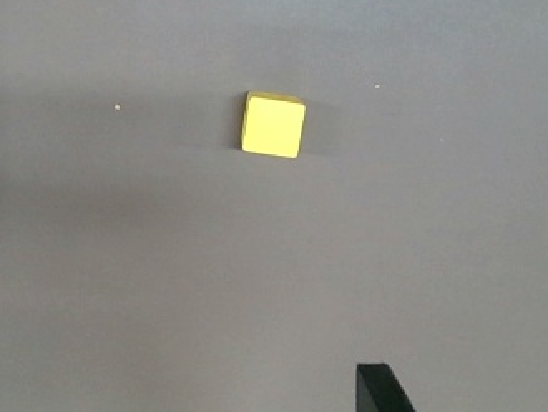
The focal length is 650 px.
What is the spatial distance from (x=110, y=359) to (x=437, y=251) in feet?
1.17

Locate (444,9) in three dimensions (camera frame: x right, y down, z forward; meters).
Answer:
(0.157, -0.183, 0.596)

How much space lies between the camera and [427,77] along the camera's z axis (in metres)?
0.61

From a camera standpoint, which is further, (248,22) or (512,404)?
(512,404)

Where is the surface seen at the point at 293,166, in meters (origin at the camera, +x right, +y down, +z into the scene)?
(0.018, -0.039, 0.633)

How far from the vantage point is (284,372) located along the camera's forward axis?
702 millimetres

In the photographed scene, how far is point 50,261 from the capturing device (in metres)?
0.65

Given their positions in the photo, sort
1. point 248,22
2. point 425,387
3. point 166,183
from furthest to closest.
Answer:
1. point 425,387
2. point 166,183
3. point 248,22

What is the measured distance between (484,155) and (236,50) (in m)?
0.26

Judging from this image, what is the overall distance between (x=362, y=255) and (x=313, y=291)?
6.3 centimetres

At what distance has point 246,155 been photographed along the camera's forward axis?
24.67 inches

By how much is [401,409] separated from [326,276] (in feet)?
1.77

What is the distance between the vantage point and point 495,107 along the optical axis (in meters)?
0.63

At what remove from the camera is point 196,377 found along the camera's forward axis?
2.289 feet

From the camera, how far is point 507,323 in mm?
699

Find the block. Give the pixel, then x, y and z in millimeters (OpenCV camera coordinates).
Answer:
[273, 123], at (-1, -74, 571)

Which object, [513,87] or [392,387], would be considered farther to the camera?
[513,87]

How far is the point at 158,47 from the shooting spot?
58.9 centimetres
